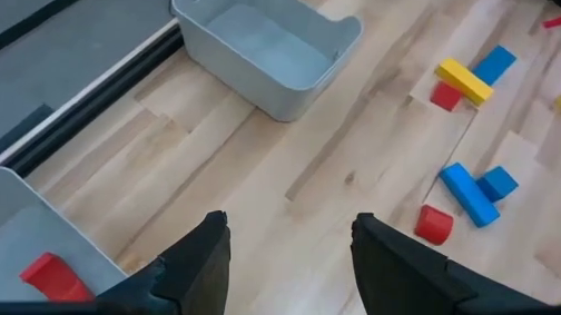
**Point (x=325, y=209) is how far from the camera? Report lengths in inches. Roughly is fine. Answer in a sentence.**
Along the camera's viewing axis, point (x=325, y=209) is 16 in out.

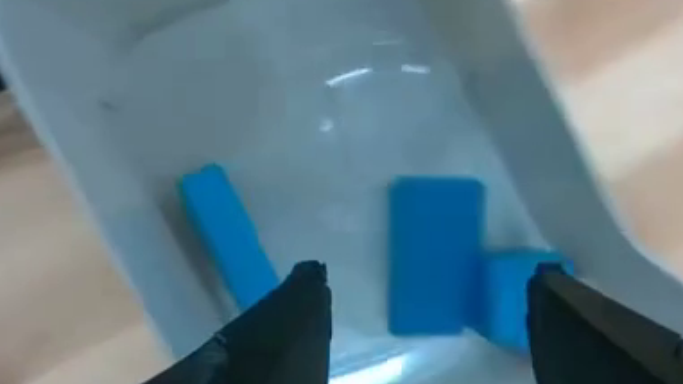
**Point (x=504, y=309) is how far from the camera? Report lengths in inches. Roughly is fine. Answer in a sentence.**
Along the camera's viewing axis, point (x=504, y=309) is 8 in out.

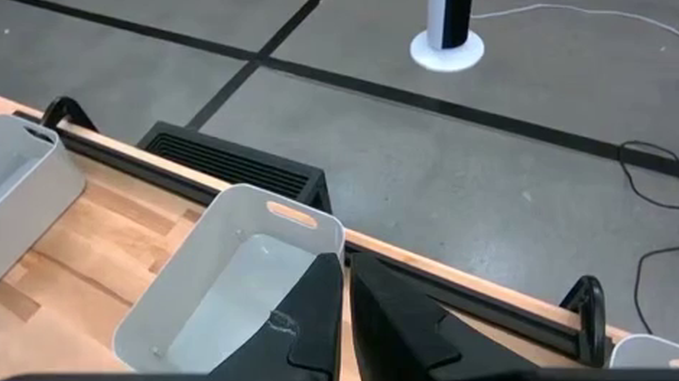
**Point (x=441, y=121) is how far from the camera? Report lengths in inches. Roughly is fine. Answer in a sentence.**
Along the camera's viewing axis, point (x=441, y=121) is 70 in out.

